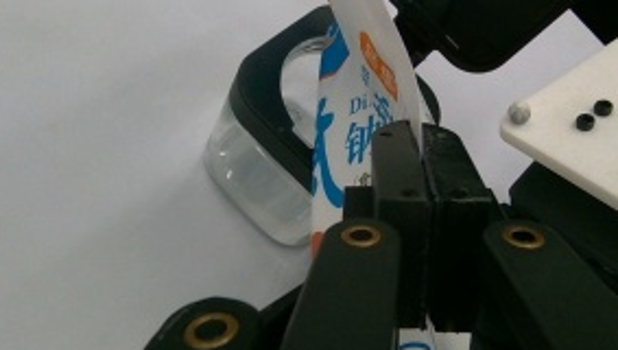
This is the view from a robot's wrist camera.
Would the spot at pixel 121,274 be more than 40 cm from the camera in this shot? -> no
Estimate the distance from the camera to the spot at pixel 481,64. (in cm) Number only. -> 20.0
What's the camera depth reading for the spot at pixel 219,22? (in cm) Number only. -> 27.9
Could you tell me how far apart the spot at pixel 33,145 and the spot at pixel 481,64 really are? (in cm) Number only. -> 20.0
Is the spot at pixel 108,333 or the spot at pixel 49,55 the nearer one? -> spot at pixel 108,333
Quick one: depth of the spot at pixel 33,145? (in cm) Number only. -> 22.1
